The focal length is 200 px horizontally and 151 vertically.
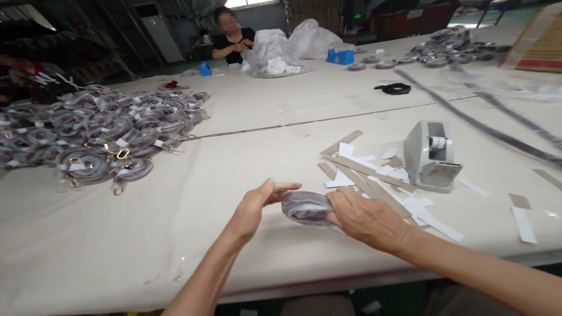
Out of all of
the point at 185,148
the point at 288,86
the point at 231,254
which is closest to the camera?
the point at 231,254

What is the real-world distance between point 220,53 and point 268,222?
184.4cm

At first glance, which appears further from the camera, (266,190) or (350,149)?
(350,149)

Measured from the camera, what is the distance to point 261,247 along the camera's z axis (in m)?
0.389

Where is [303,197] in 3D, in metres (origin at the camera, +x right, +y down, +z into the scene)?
(0.033, 0.078, 0.305)

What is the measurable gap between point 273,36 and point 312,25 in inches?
16.99

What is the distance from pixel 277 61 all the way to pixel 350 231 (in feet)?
4.045

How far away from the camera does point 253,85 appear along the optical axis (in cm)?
110.9

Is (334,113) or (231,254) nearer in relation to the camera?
(231,254)

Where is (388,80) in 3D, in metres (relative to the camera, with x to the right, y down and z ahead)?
(0.514, -0.496, 0.931)

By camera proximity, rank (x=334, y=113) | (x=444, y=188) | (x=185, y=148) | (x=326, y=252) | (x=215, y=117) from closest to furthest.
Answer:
(x=326, y=252) → (x=444, y=188) → (x=185, y=148) → (x=334, y=113) → (x=215, y=117)

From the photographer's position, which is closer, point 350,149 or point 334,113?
point 350,149

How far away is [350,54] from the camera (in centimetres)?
118.1

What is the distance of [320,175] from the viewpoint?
0.512 meters

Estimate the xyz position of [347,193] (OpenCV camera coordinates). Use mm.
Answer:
(99, 69, 309)

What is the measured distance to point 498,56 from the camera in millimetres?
923

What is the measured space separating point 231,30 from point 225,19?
0.517 feet

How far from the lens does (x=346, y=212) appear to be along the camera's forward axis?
0.939 feet

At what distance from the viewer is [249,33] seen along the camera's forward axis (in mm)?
1659

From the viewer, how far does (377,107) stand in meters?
0.744

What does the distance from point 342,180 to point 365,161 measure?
98mm

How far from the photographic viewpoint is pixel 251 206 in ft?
0.918

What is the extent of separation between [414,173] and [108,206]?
0.752 meters
